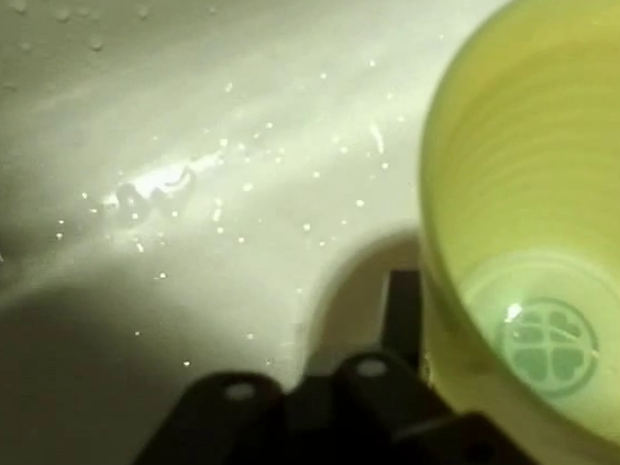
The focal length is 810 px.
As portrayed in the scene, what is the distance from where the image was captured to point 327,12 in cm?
29.3

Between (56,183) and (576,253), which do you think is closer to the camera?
(576,253)

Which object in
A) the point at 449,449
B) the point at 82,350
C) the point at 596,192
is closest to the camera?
the point at 449,449

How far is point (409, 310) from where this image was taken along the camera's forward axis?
141 mm

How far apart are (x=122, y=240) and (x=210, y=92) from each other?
0.058 m

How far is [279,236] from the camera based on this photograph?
0.275 m

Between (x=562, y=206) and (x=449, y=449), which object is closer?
(x=449, y=449)

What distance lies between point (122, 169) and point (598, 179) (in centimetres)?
16.5

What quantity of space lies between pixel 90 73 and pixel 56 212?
4.8 cm

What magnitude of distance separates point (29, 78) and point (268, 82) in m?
0.076

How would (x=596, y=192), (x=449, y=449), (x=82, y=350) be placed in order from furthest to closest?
(x=82, y=350), (x=596, y=192), (x=449, y=449)

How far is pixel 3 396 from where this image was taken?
0.844ft

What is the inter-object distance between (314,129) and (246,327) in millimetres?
73

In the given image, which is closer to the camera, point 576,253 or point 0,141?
point 576,253

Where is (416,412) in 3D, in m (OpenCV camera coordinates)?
(0.014, 0.024, 0.108)

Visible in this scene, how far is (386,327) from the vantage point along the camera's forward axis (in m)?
0.136

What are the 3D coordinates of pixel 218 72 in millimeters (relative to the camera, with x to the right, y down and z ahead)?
(-31, -56, 287)

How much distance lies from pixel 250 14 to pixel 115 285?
4.08 inches

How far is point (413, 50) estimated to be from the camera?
29.4 centimetres

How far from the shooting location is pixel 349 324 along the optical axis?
0.268 meters

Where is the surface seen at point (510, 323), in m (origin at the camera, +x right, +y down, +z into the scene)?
(0.048, 0.022, 0.188)

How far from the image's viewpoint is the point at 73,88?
28.0 centimetres

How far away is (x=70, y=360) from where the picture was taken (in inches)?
10.29
